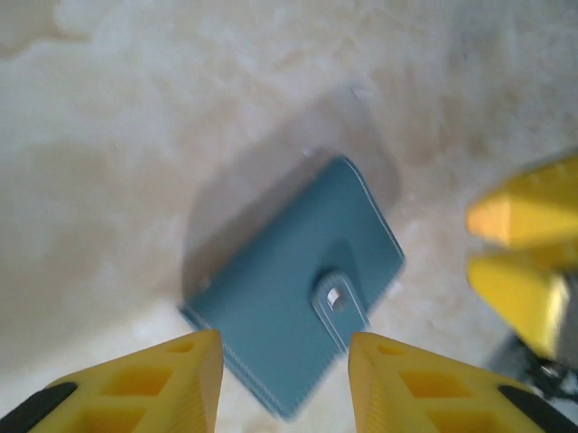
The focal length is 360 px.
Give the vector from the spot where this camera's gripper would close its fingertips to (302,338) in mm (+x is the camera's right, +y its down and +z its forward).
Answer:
(8, 18, 62)

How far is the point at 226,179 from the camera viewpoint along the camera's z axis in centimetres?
15.8

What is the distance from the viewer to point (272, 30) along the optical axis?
6.76 inches

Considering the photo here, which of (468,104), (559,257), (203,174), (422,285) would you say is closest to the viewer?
(559,257)

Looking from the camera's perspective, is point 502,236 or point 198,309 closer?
point 198,309

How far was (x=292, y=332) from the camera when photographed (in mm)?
153

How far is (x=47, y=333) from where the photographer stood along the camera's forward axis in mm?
123

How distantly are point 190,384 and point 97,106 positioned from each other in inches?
4.37

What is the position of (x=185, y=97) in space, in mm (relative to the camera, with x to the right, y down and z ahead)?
(-41, -51, 149)

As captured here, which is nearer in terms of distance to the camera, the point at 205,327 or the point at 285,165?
the point at 205,327

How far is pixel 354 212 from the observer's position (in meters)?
0.174

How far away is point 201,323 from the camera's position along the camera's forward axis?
0.134 m

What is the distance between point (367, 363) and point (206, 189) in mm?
103

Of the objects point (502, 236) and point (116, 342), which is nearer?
point (116, 342)

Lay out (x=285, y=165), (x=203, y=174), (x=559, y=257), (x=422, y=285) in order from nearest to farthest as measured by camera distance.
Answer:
(x=559, y=257), (x=203, y=174), (x=285, y=165), (x=422, y=285)

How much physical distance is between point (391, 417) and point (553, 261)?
9.8 cm

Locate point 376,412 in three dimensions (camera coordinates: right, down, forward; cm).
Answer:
(1.9, 3.9, 7.0)

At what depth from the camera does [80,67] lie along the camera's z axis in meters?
0.129

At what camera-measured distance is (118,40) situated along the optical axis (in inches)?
5.36

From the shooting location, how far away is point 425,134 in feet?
0.757

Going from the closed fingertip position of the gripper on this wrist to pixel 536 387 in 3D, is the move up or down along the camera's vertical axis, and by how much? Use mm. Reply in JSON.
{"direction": "down", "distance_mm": 110}

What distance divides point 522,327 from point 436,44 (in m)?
0.193

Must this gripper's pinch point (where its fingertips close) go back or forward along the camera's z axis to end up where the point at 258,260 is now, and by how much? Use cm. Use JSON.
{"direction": "forward", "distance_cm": 5.2}

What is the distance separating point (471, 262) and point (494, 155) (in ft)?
0.555

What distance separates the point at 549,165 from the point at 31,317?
23.3 centimetres

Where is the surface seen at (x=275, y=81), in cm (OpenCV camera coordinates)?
(-0.4, -6.7, 17.2)

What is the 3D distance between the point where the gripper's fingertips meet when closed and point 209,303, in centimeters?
5.1
